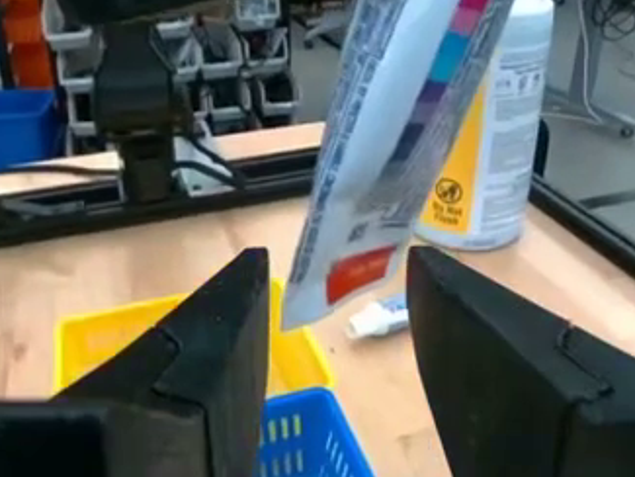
With 10 cm more along my pointing direction, would I still be short of the slotted plastic yellow bin at (96, 335)? Yes
Tell me the horizontal and vertical moves to align the end effector with the white tube at (430, 10). I need it in cm. Right: 1.2 cm, up: 4.4 cm
What side-to-side motion aligns the claw with the slotted plastic yellow bin at (96, 335)? I need it in cm. Left: 12.7 cm
Identify whether the end effector should move up or down in the wrist image to point at the slotted plastic yellow bin at (96, 335). Down
Say the depth of the white tube at (430, 10). I need it in cm. 9.3 cm
